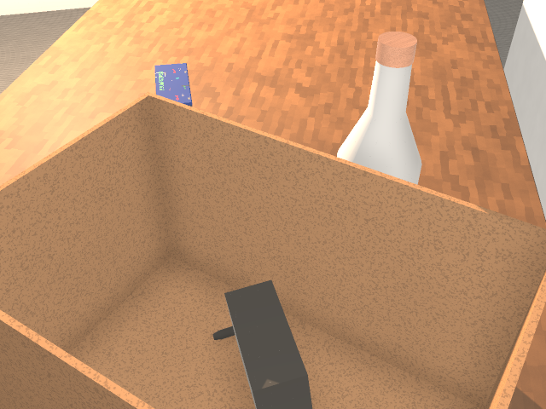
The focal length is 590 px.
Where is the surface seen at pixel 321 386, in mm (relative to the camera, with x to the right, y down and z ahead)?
(46, 174, 567)

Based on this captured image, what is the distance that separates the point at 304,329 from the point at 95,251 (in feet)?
0.75

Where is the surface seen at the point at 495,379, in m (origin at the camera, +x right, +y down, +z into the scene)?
(0.194, 0.153, 0.521)

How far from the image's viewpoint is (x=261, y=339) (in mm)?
501

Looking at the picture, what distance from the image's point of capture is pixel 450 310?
505mm

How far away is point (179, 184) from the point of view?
0.61m

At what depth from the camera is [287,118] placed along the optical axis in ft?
3.10

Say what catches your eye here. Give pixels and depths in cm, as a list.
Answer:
- plug (223,333): 60.2 cm
- block (268,348): 49.3 cm

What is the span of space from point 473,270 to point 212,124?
255mm

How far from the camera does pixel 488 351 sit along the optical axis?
1.664 feet

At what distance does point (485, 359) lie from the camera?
1.686ft

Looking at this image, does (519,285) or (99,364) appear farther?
(99,364)

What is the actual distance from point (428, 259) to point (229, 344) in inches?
9.05

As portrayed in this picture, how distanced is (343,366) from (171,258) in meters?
0.24

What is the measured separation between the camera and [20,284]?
498 mm

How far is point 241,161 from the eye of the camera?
54.1cm

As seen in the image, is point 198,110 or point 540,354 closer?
point 198,110
